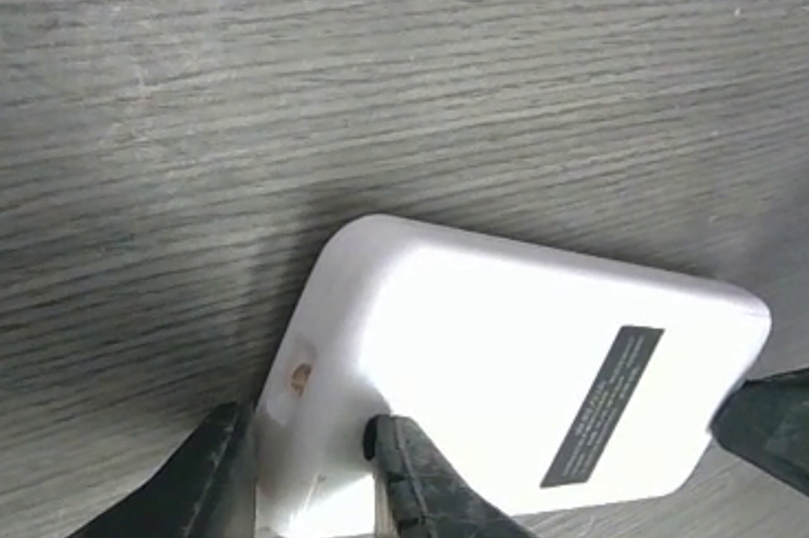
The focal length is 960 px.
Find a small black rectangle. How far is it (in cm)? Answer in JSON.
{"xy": [627, 358], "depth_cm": 18.5}
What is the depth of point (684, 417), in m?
0.212
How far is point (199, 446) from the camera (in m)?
0.120
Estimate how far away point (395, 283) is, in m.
0.139
